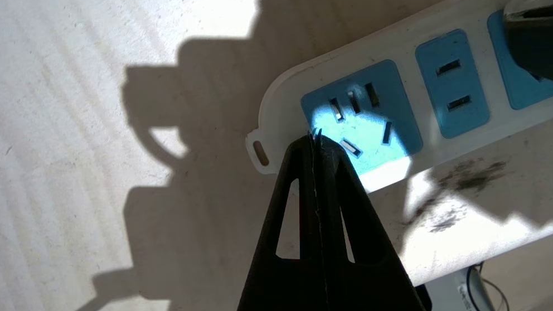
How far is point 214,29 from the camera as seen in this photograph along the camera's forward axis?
151 mm

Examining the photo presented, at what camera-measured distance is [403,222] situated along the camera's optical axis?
0.552 ft

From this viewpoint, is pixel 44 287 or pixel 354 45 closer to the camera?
pixel 354 45

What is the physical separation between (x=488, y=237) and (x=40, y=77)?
21.1 cm

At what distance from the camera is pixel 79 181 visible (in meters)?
0.159

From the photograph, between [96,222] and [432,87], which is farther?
[96,222]

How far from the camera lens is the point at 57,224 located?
6.35 inches

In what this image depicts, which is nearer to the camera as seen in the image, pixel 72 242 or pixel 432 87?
pixel 432 87

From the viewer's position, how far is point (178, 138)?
158mm

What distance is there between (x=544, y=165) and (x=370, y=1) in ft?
0.362

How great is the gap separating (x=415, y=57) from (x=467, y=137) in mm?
38

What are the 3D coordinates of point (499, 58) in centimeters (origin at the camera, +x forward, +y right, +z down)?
(13.4, 8.3, -3.6)

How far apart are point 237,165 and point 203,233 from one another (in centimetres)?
3.5

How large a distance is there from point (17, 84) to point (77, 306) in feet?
0.333

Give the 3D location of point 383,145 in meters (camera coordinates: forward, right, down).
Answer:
(0.140, 0.042, -0.004)

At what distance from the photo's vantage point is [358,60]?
135 mm

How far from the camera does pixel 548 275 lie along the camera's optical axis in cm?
87.9

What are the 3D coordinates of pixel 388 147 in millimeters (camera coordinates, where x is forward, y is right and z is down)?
(141, 44, -3)

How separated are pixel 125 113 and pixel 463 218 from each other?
0.159 metres

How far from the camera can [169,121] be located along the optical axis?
15.6 cm

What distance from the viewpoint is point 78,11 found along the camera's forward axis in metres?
0.147
